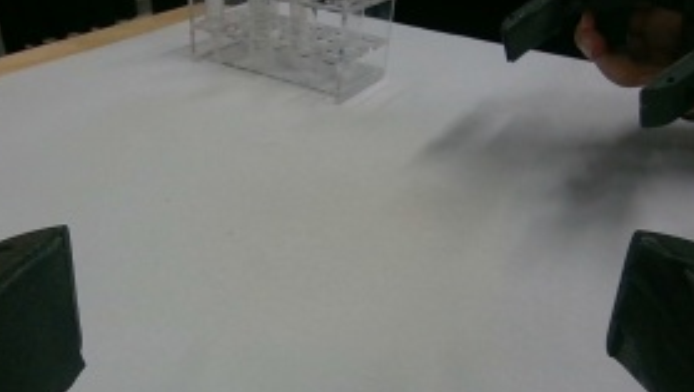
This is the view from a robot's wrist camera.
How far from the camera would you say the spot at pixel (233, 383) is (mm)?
Looks like 196 millimeters.

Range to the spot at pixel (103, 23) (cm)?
Depth: 244.0 centimeters.

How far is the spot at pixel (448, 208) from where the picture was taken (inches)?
Looks like 12.4 inches.

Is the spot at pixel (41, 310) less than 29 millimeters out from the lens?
no

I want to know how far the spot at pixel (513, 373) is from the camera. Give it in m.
Somewhere near 0.216 meters.

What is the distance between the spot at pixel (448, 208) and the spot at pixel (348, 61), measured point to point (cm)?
It's about 17.3 centimeters.

